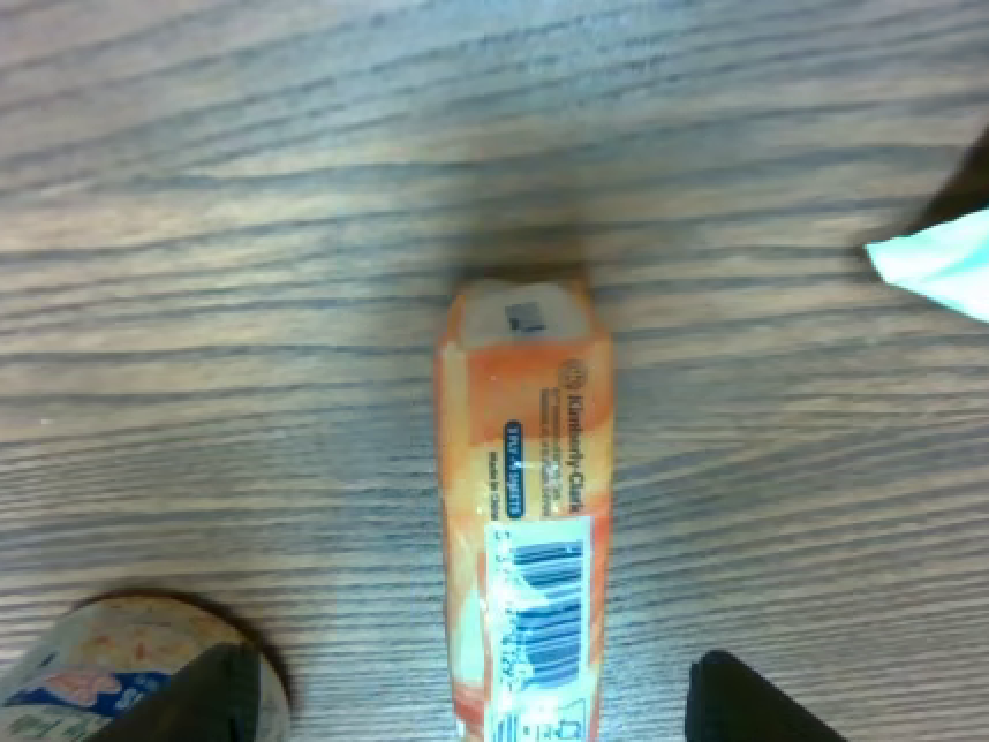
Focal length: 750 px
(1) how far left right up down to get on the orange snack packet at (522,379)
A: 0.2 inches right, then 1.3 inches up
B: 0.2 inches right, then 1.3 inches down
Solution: A
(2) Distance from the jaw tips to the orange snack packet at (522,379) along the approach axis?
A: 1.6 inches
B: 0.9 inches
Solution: B
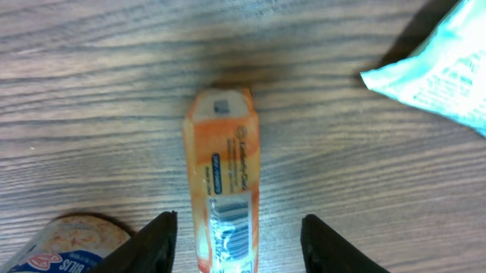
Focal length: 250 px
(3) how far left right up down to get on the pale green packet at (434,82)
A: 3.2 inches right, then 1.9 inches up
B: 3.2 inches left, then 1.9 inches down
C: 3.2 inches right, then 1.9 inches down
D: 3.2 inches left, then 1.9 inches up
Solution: A
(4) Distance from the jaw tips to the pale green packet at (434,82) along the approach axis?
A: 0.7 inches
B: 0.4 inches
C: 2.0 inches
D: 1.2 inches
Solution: D
